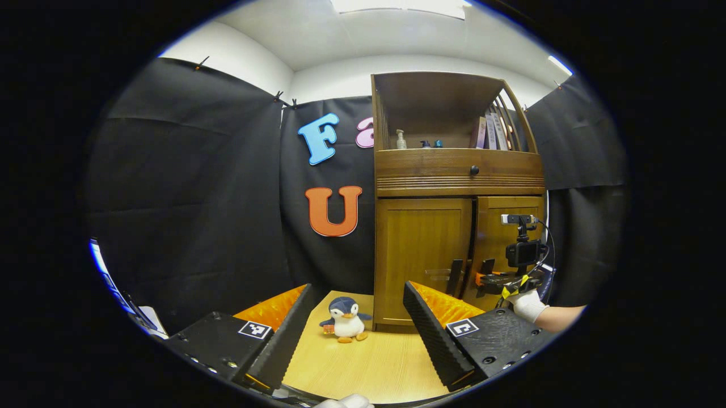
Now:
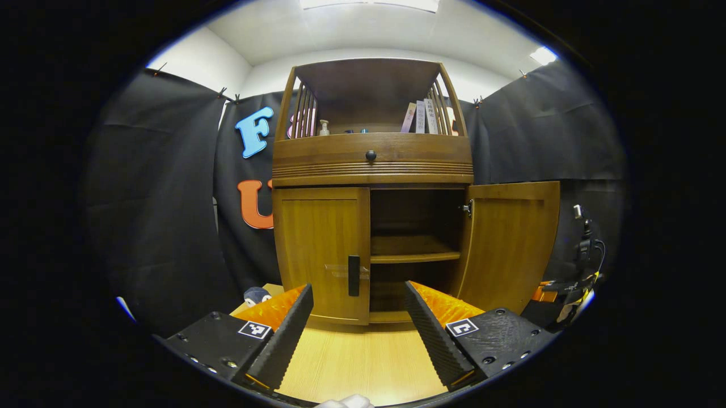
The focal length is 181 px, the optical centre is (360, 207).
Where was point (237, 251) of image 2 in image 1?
[300, 257]
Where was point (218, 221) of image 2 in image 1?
[282, 226]
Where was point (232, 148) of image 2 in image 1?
[296, 154]
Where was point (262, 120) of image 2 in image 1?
[327, 127]
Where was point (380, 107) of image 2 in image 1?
[450, 119]
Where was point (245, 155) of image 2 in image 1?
[312, 162]
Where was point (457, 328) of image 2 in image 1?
on the gripper
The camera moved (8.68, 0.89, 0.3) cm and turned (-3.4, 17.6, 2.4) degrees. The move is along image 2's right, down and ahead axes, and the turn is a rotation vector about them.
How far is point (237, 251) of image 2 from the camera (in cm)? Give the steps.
Same point in image 1: (300, 257)
Lens distortion: too large to triangulate
Depth ≈ 84.5 cm
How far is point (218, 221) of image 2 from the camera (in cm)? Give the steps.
Same point in image 1: (282, 226)
Lens distortion: too large to triangulate
Depth ≈ 81.8 cm
